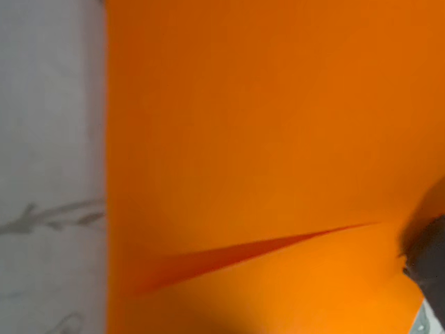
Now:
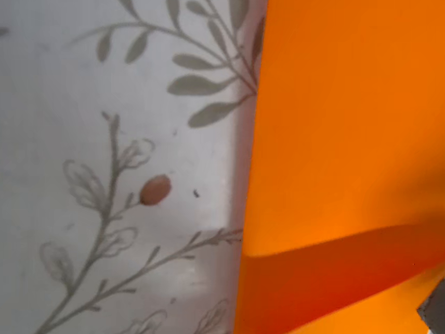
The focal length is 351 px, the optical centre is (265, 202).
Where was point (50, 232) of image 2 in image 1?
out of view
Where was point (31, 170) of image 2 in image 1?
out of view
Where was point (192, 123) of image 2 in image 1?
out of view
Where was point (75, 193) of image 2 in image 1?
out of view
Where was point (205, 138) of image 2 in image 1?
out of view
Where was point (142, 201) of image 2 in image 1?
out of view
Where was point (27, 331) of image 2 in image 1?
out of view
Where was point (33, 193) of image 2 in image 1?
out of view
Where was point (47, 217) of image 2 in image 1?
out of view
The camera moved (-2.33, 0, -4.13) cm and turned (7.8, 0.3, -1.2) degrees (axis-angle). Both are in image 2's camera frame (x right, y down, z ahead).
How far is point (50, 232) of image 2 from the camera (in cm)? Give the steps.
Match in image 1: out of view, so can't triangulate
Estimated depth ≈ 7.4 cm
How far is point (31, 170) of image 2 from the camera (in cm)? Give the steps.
Match in image 1: out of view, so can't triangulate
Estimated depth ≈ 6.9 cm
